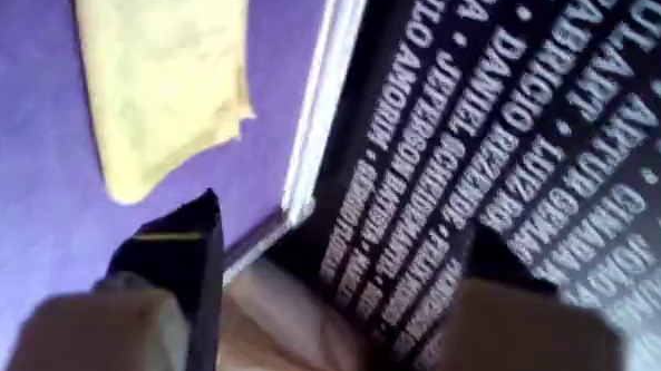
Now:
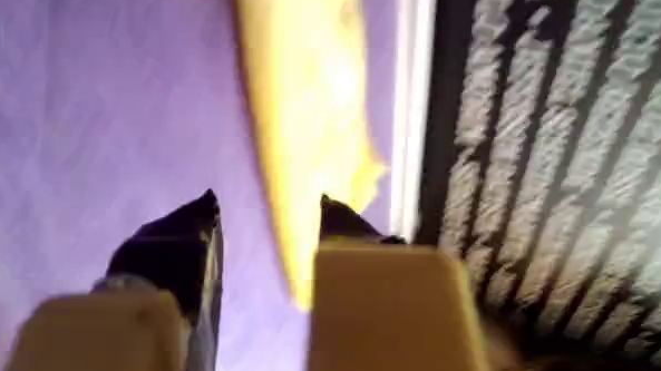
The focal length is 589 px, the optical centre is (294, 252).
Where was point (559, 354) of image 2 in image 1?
out of view
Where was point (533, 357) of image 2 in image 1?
out of view
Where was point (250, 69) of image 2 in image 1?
out of view
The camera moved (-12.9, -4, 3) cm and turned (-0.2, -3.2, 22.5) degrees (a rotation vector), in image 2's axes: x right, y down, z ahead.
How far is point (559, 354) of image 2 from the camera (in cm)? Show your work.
Match in image 1: out of view, so can't triangulate
Estimated depth: about 95.6 cm
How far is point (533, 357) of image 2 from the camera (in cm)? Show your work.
Match in image 1: out of view, so can't triangulate
Estimated depth: about 94.8 cm
